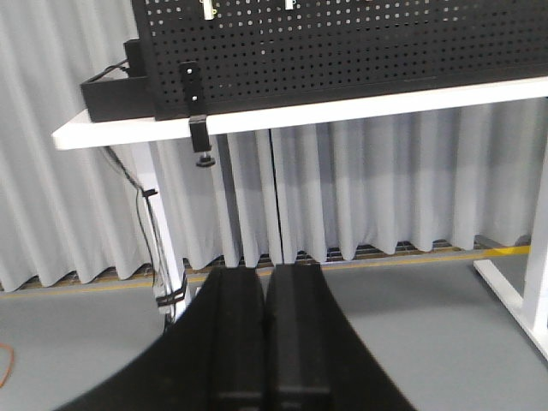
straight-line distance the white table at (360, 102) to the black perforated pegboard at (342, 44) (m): 0.10
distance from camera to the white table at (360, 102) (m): 0.74
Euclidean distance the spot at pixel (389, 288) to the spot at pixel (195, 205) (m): 0.79
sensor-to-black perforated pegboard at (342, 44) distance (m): 0.71
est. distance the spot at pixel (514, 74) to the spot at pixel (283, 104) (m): 0.40
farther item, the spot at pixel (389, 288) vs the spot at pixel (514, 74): spot at pixel (389, 288)
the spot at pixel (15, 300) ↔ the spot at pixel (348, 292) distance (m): 1.33
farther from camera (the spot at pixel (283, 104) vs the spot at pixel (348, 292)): spot at pixel (348, 292)
